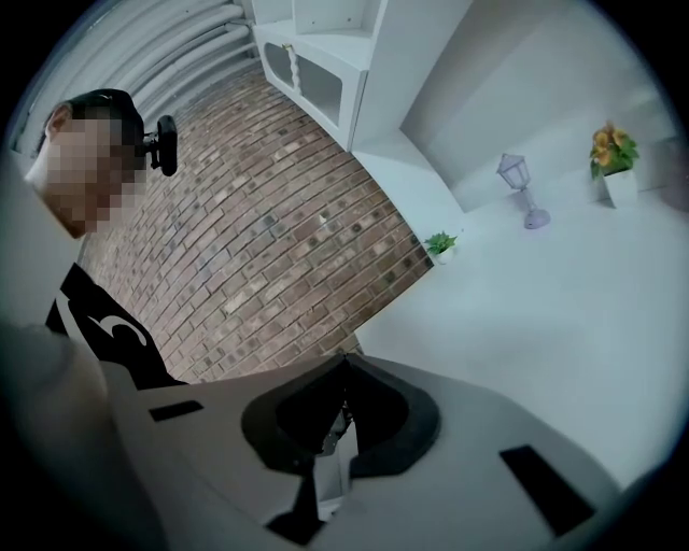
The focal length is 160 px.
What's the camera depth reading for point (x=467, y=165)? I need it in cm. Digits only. 42.1
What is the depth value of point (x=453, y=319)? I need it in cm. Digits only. 26.8
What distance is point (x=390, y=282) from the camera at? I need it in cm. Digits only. 65.1
